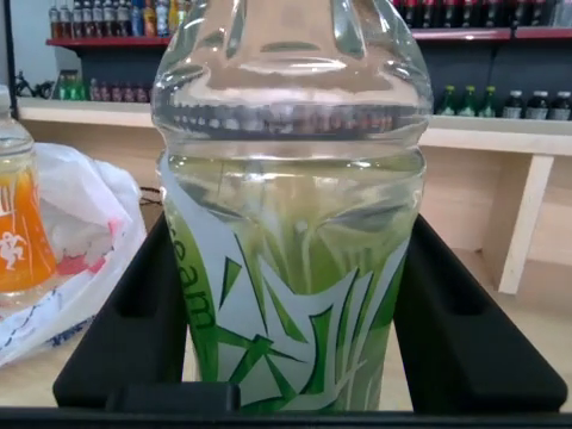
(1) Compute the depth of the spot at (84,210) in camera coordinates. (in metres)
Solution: 0.452 m.
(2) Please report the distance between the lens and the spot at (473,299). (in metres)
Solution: 0.085 m.
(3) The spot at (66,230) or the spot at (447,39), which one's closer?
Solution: The spot at (66,230).
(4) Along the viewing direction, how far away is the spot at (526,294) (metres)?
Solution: 0.446 m.
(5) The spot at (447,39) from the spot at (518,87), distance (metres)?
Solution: 0.368 m.
